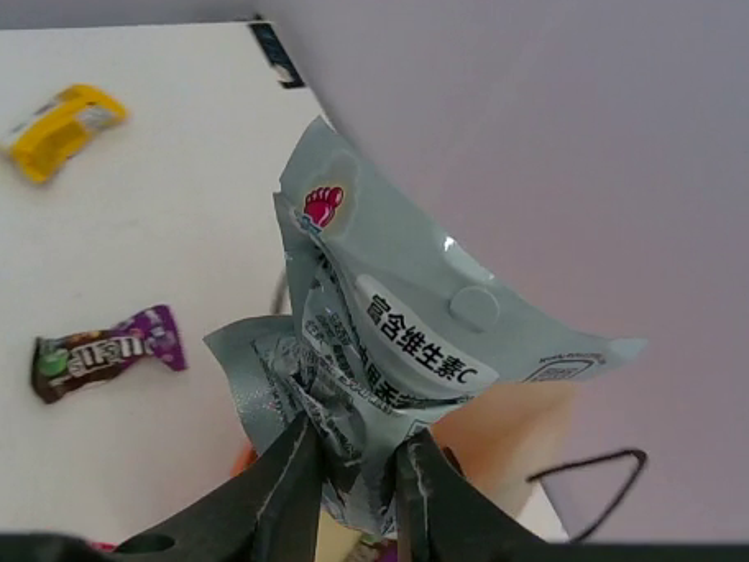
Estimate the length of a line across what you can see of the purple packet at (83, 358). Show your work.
Physical span ≈ 12.1 cm
Edges: (32, 372), (178, 335)
Apparent span = √((178 - 32)² + (372 - 335)²) = 151 px
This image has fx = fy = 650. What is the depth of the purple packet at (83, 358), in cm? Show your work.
Distance = focal length · physical span / apparent span = 650 · 12.1 / 151 = 52.1 cm
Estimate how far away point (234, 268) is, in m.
0.663
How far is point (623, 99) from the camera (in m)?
0.509
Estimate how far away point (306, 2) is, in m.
0.780
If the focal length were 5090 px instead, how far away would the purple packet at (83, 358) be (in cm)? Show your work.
Distance = focal length · physical span / apparent span = 5090 · 12.1 / 151 = 407.9 cm
